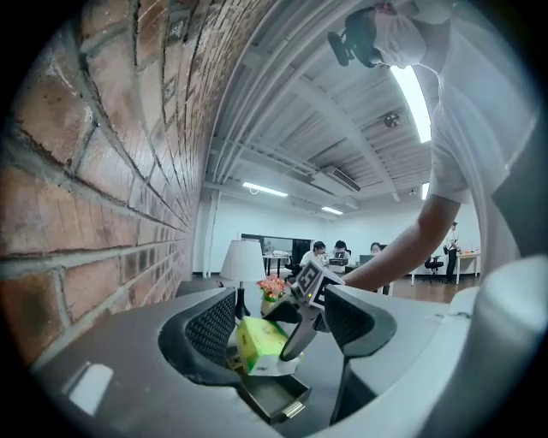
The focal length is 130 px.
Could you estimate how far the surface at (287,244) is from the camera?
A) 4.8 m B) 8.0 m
A
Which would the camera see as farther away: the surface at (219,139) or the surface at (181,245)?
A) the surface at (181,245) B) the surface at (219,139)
B
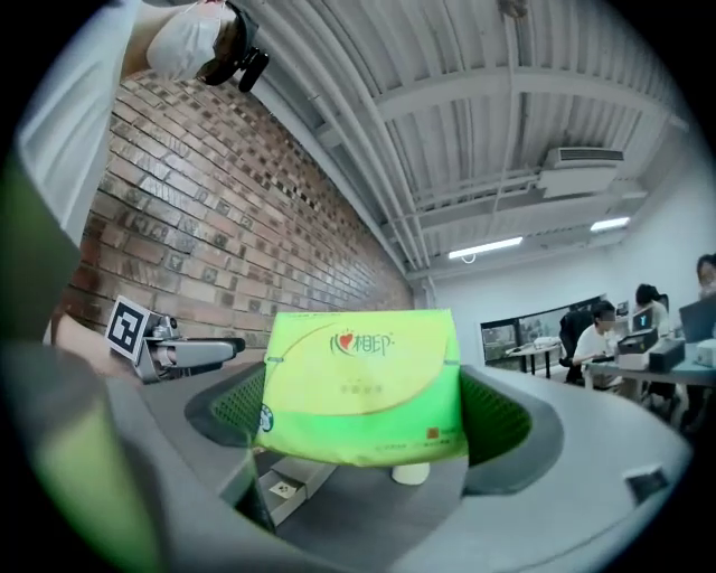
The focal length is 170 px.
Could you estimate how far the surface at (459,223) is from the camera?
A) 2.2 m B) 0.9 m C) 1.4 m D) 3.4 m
A
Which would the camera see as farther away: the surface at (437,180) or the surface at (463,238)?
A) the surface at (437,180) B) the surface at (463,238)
B
